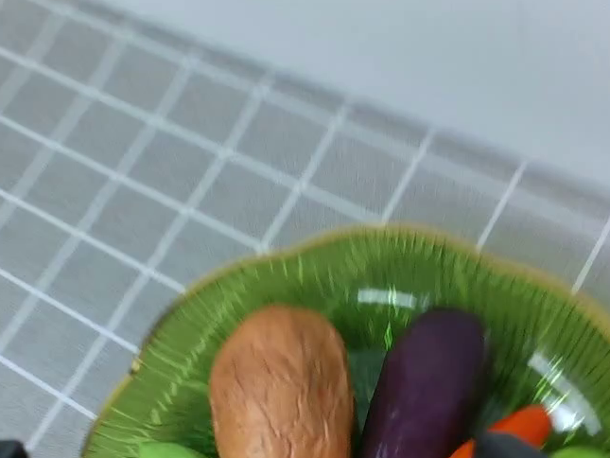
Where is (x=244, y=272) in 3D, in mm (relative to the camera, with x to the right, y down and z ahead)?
(-27, 19, 377)

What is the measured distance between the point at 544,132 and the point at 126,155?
20.3cm

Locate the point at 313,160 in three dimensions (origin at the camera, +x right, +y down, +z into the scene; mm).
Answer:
(4, -34, 429)

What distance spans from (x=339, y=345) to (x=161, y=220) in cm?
12.1

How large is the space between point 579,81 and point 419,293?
11.0 cm

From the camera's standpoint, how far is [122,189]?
0.430 metres

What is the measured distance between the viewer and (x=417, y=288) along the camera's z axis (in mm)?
385

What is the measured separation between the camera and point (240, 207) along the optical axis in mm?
421

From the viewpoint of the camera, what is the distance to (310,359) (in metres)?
0.341

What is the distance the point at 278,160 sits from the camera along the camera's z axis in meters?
0.430

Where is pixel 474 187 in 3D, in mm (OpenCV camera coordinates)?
(79, -19, 417)

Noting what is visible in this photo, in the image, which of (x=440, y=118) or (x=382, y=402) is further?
(x=440, y=118)

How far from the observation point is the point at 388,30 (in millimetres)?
408

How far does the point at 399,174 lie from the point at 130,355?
0.155 meters

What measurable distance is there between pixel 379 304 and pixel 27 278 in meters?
0.173

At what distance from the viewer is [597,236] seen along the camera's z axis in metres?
0.416

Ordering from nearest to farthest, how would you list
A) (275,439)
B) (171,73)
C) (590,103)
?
(275,439), (590,103), (171,73)

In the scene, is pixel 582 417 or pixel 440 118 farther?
pixel 440 118

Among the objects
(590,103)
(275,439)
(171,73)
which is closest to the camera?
(275,439)

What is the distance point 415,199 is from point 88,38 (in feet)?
0.661

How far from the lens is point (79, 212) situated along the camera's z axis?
0.427m

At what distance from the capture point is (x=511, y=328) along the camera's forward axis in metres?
0.371

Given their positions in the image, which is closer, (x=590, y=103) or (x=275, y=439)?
(x=275, y=439)
